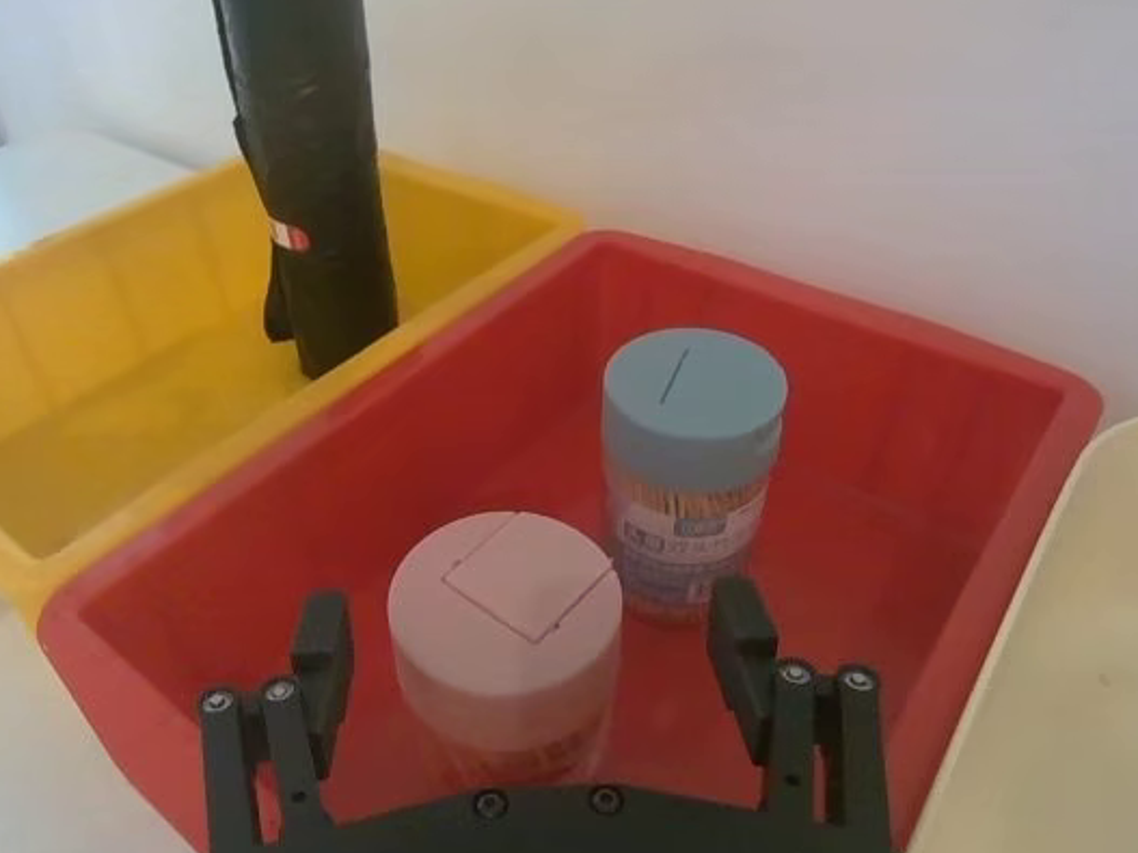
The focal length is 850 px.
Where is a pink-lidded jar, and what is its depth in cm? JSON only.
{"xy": [506, 590], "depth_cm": 17.6}
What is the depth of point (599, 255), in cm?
32.3
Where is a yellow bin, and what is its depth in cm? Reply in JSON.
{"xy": [61, 363], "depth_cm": 36.5}
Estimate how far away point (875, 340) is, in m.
0.275
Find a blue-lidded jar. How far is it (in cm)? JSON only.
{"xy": [692, 396], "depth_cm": 22.4}
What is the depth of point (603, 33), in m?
0.329
